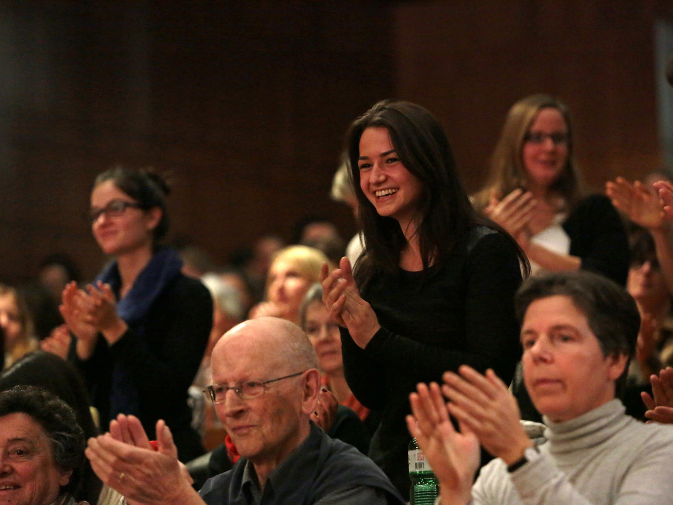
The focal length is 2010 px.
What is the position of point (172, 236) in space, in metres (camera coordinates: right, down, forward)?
(-1.06, -0.10, 12.91)

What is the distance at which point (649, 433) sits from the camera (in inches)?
135

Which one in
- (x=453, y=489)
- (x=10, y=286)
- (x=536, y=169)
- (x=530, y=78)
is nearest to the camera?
(x=453, y=489)

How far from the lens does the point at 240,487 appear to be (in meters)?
4.48

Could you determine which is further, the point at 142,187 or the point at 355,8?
the point at 355,8

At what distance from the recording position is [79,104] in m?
12.7

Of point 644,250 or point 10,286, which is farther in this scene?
point 10,286

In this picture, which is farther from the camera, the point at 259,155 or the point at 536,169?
the point at 259,155

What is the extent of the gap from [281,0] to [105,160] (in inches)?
104

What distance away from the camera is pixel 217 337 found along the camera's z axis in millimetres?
8940

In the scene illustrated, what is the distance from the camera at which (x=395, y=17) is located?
15.2 metres

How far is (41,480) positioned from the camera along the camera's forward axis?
4843 mm

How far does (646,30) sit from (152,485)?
365 inches

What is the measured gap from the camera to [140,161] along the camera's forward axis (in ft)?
43.1

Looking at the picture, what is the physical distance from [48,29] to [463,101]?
3323 mm

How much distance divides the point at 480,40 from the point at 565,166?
7323 mm

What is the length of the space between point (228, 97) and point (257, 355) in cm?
994

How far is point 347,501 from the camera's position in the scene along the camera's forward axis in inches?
161

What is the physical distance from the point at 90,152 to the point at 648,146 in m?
3.54

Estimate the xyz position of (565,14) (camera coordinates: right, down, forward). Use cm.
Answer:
(152, -158, 1328)

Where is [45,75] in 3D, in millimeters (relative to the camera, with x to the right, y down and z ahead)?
(-1791, -1087, 12345)

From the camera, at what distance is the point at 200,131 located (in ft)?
45.8

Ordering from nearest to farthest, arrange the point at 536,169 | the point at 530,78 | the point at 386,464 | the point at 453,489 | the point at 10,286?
the point at 453,489, the point at 386,464, the point at 536,169, the point at 10,286, the point at 530,78
